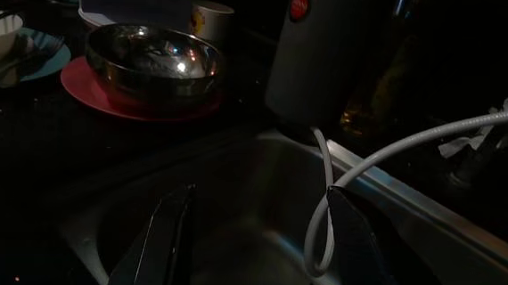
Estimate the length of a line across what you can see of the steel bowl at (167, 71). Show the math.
Actual span ≈ 15.4 cm
Edges: (87, 59), (221, 80)
Span in pixels = √((221 - 87)² + (80 - 59)²) = 136 px
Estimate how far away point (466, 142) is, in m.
0.439
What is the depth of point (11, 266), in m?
0.247
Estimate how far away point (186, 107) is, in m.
0.430
